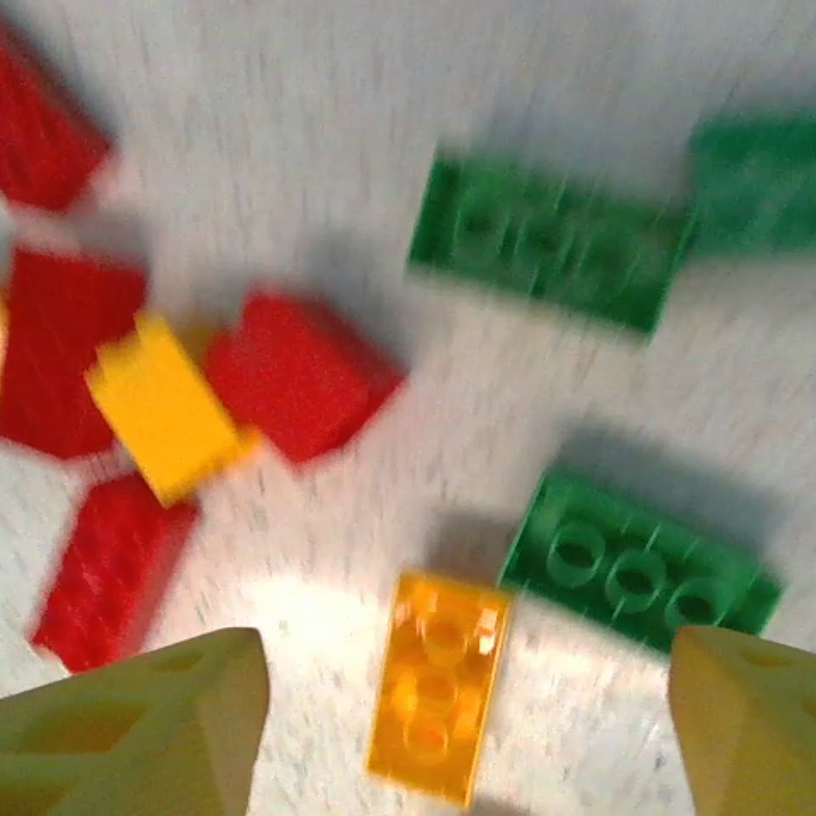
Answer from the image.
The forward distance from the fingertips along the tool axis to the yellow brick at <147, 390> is 10 cm.
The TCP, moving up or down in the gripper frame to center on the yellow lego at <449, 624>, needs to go 6 cm down.
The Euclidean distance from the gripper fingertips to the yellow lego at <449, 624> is 9 cm.
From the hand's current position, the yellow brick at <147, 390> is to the left.
